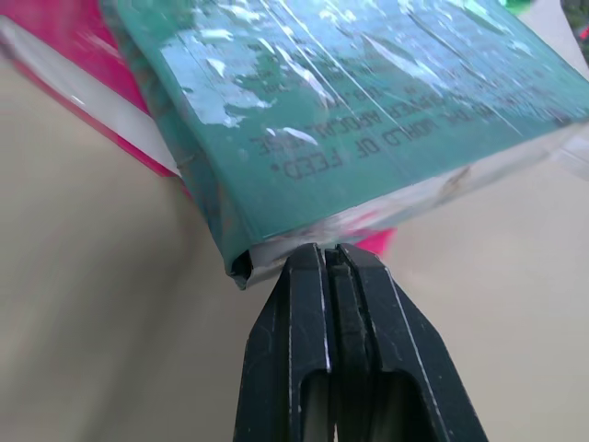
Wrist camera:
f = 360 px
In the actual world, the surface at (421, 76) is how far from the surface at (478, 123)?

About 0.9 inches.

the camera and the surface at (368, 153) less than 2 inches apart?

No.

Can you tell how far the surface at (263, 108) is from the camera?

About 4.1 inches.

How far away from the viewer does the surface at (376, 94) sit?

About 4.4 inches.

